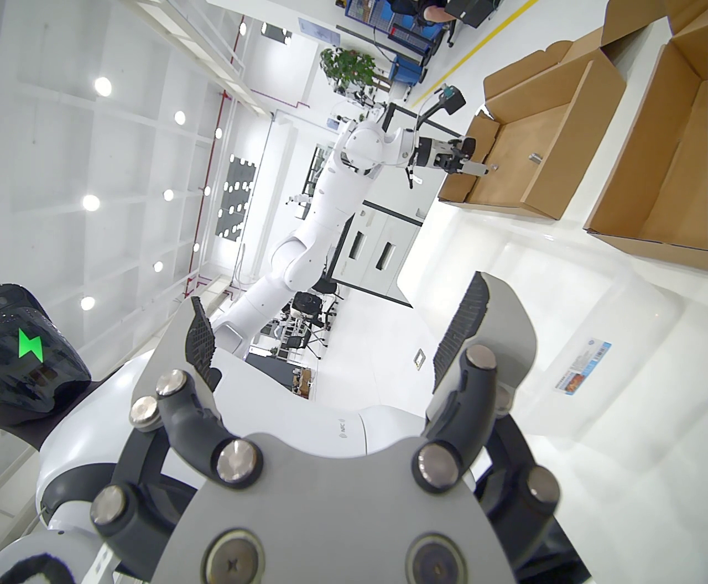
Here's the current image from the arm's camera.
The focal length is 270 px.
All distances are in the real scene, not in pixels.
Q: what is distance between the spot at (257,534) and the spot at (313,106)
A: 6.225 meters
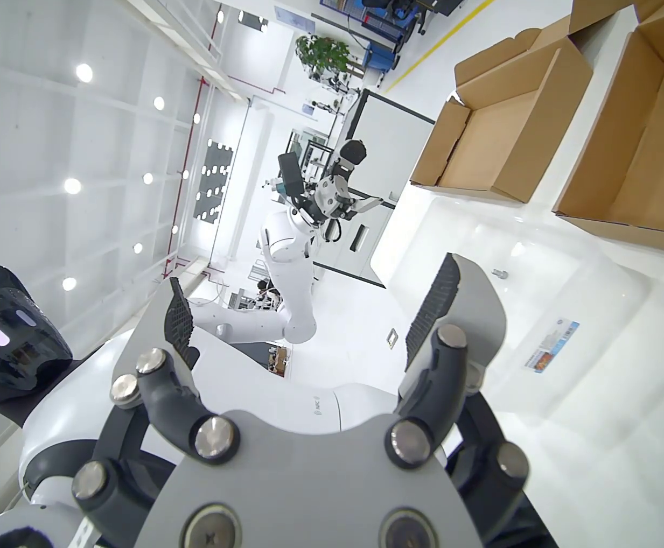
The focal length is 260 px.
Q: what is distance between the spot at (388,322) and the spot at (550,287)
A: 1.916 meters
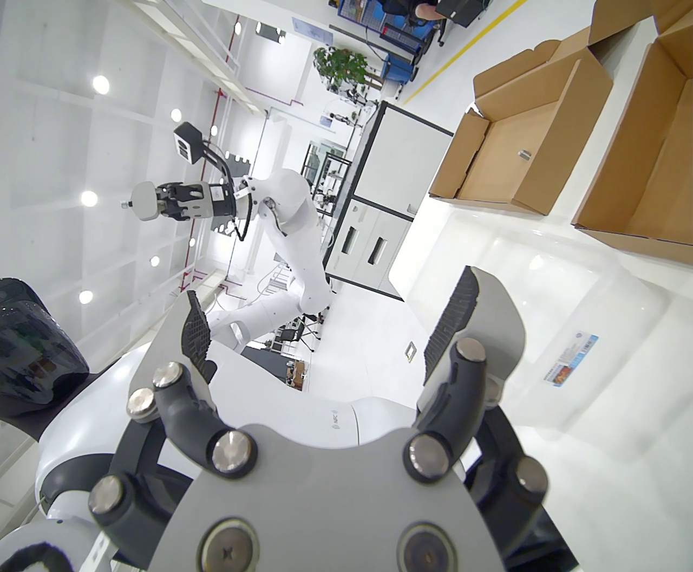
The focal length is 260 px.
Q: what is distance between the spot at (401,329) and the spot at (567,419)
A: 2.050 meters
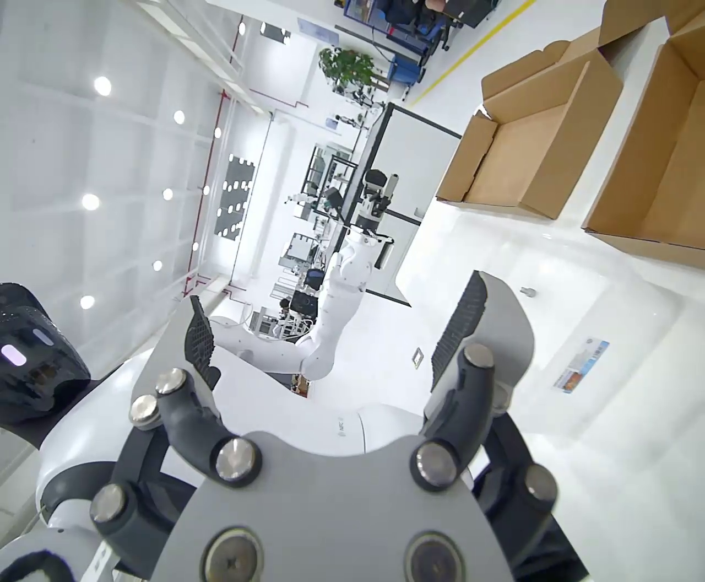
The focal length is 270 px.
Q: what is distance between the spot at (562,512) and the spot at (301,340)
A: 0.611 meters
